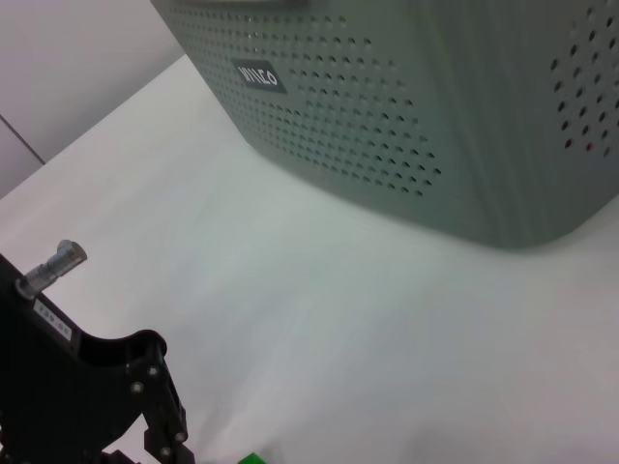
Query: Which lies at the greater depth: pixel x=122, y=41 or pixel x=364, y=391?
Result: pixel x=122, y=41
Query: Find which of pixel x=515, y=404 and pixel x=128, y=162 lies farther from the camera.
Result: pixel x=128, y=162
Query: How far away from the viewer does pixel x=203, y=395 sit (meters)? Leave out the unit.
Result: 0.338
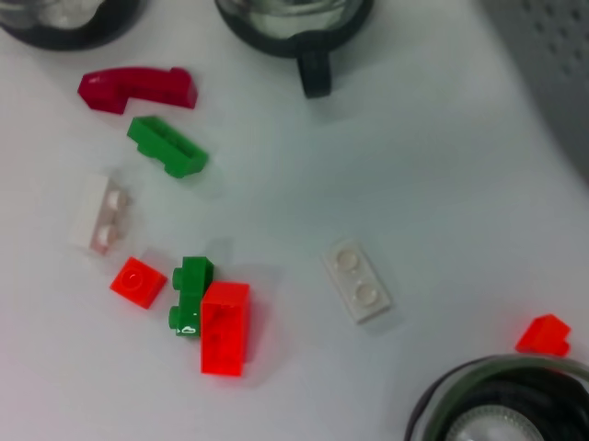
Query: How far away from the viewer does pixel x=227, y=232 sit (meters)? Leave out the unit.
Result: 0.240
